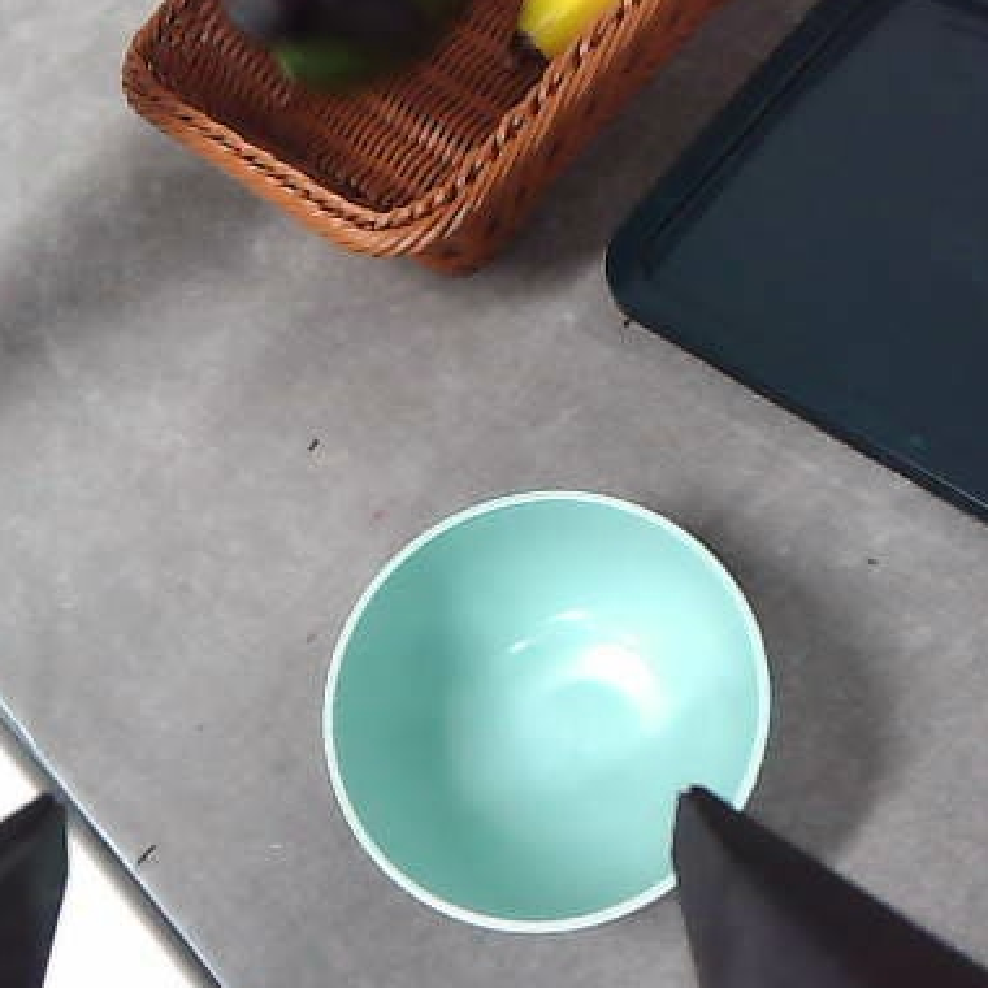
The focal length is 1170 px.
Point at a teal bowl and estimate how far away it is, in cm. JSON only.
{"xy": [544, 705], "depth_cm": 36.0}
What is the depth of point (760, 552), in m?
0.360
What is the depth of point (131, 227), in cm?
53.0
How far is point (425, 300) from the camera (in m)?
0.448
